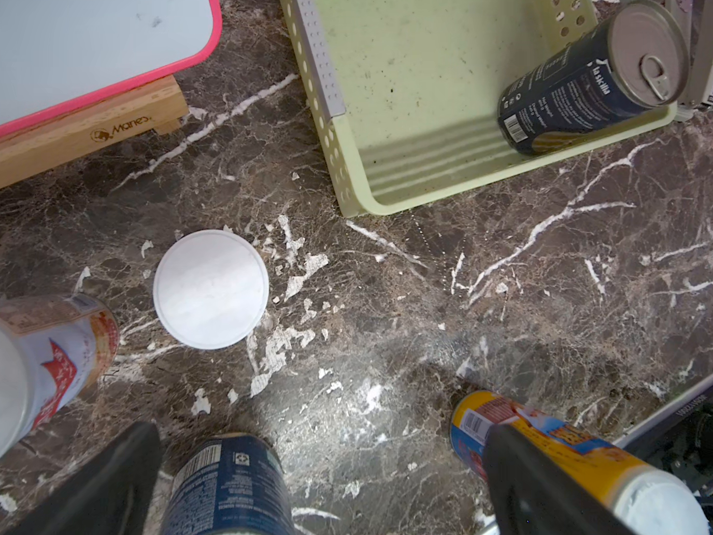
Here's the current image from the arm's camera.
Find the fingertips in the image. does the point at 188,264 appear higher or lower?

higher

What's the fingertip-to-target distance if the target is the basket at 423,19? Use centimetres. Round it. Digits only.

36

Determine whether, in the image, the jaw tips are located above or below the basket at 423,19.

below

